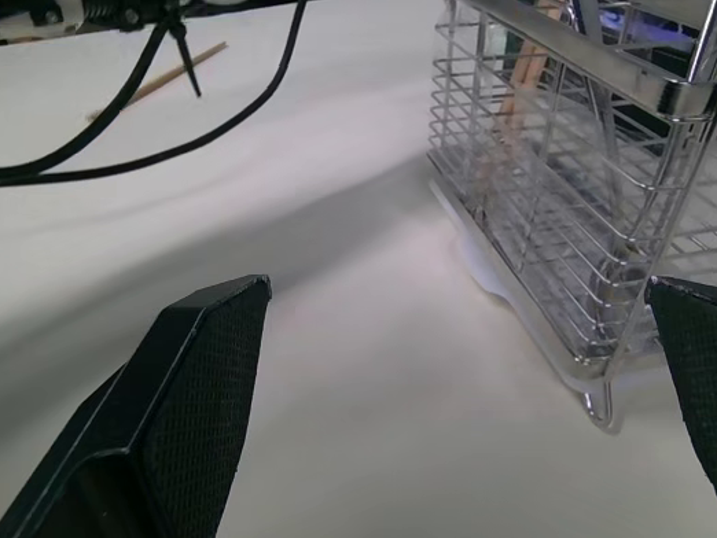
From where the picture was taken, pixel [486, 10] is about 0.243 m away.
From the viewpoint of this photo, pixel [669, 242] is 0.185 m away.
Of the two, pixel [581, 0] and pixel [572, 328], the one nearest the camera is pixel [581, 0].
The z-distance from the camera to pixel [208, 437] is 0.073 m.
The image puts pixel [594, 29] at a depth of 0.205 m.
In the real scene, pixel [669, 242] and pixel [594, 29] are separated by 0.088 m, point to point.
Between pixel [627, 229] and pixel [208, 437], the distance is 0.184 m.
